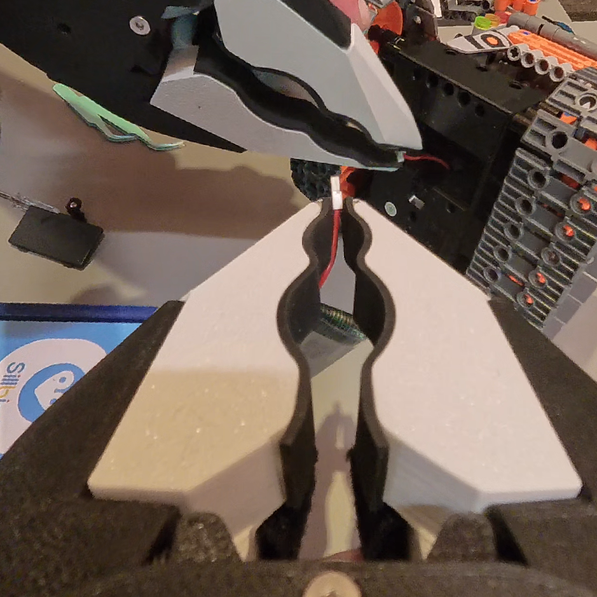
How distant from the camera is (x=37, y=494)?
0.224 ft

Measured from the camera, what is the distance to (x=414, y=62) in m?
0.188

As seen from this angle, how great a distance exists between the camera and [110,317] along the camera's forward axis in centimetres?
20.5

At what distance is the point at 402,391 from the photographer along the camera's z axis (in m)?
0.077

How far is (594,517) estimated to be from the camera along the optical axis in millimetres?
61

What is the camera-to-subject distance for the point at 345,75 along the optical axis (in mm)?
166

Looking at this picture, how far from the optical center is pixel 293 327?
0.318 ft

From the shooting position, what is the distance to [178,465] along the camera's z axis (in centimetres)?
7.0

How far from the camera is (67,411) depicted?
0.078 m
